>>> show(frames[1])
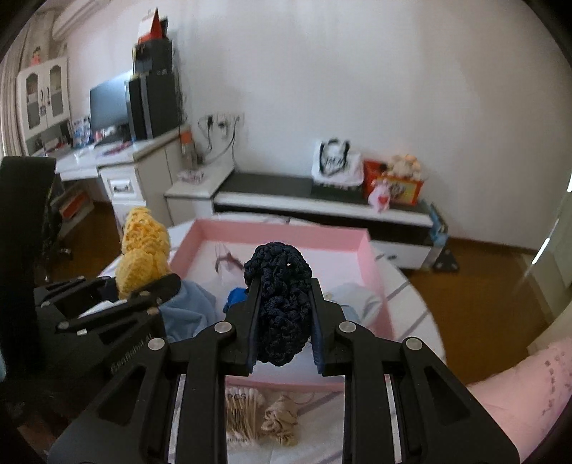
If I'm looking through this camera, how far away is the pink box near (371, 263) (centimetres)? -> approximately 29.2 centimetres
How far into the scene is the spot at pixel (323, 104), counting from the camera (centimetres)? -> approximately 102.6 centimetres
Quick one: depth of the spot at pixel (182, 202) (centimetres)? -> approximately 106.3 centimetres
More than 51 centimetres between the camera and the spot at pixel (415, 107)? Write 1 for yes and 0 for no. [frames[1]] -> 1
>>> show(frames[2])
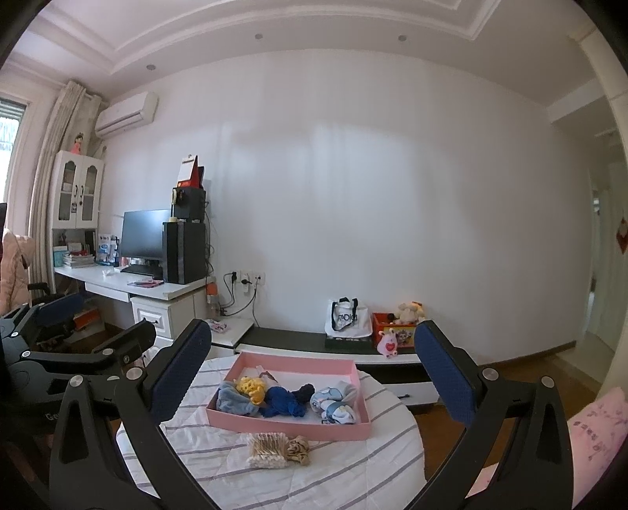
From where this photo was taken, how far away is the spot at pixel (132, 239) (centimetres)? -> approximately 146.2 centimetres
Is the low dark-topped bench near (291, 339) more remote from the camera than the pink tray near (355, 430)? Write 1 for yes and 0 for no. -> 1
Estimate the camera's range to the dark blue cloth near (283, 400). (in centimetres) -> approximately 38.4 centimetres
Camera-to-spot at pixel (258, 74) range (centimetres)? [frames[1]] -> approximately 95.7 centimetres
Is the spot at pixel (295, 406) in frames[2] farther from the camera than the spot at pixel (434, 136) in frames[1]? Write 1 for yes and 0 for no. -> 0
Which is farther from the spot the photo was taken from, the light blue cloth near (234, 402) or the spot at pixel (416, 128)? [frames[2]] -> the spot at pixel (416, 128)
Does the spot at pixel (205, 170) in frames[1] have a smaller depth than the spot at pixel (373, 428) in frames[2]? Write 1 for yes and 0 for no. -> 0
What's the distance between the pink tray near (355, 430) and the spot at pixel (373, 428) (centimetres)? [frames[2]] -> approximately 5.6 centimetres
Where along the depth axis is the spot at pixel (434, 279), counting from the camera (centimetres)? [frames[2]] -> approximately 144.8 centimetres
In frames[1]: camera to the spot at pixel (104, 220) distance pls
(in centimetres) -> approximately 153.7 centimetres
